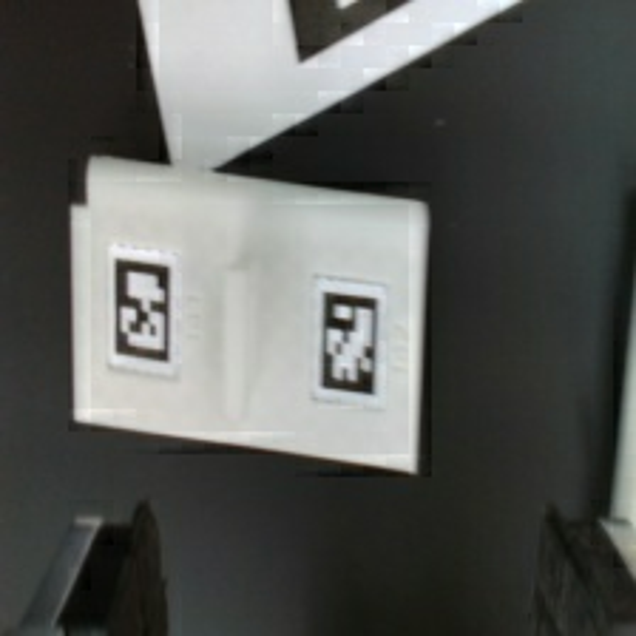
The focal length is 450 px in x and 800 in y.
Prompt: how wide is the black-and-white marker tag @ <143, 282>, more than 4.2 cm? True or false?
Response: false

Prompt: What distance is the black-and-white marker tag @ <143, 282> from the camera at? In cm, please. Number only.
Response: 15.9

